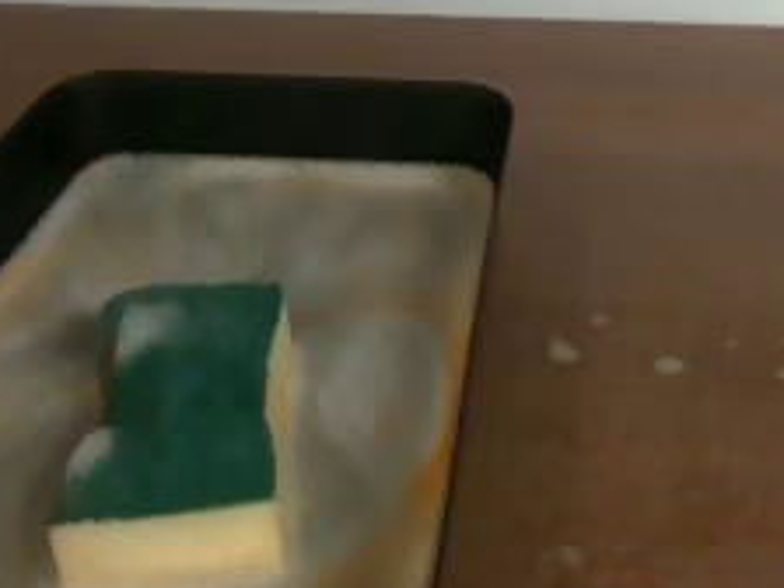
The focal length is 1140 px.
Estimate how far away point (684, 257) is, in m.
0.429
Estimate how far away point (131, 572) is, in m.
0.284
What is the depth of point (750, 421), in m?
0.354
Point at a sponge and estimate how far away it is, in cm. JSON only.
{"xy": [166, 519], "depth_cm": 28.1}
